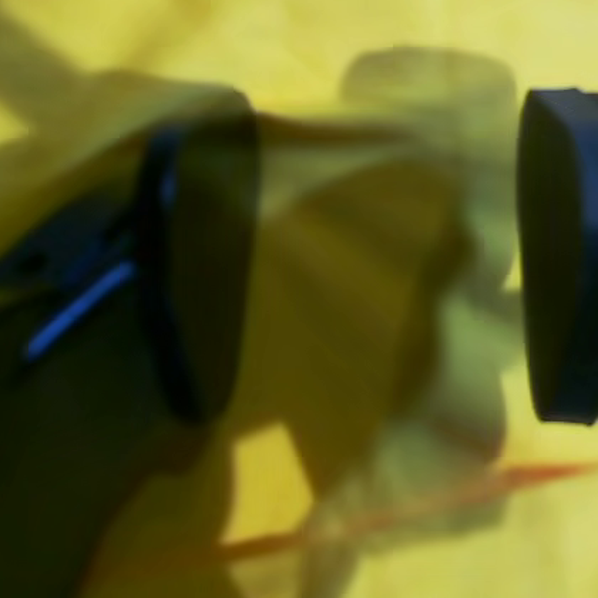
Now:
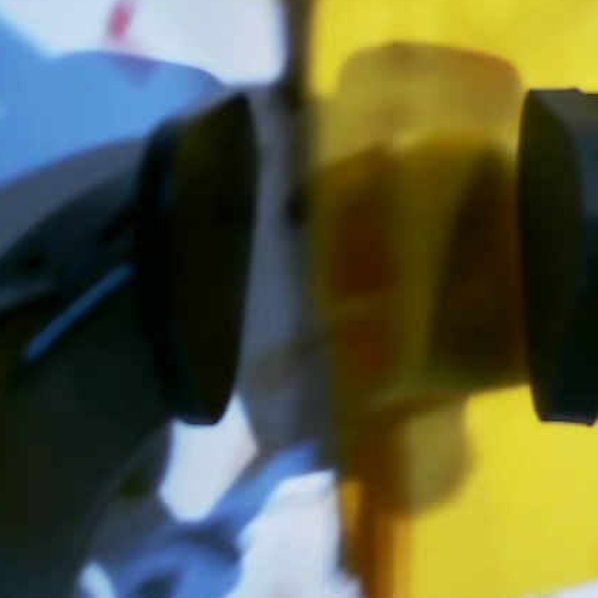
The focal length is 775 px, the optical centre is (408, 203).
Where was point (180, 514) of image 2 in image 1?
out of view
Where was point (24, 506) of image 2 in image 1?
on the gripper
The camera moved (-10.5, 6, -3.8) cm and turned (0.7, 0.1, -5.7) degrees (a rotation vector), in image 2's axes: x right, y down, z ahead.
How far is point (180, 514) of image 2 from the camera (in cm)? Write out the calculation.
Match in image 1: out of view, so can't triangulate
Depth by eye ≈ 12.6 cm
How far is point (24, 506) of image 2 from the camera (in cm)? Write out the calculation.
Match in image 1: it moves with the camera, so can't triangulate
Depth by eye ≈ 7.4 cm
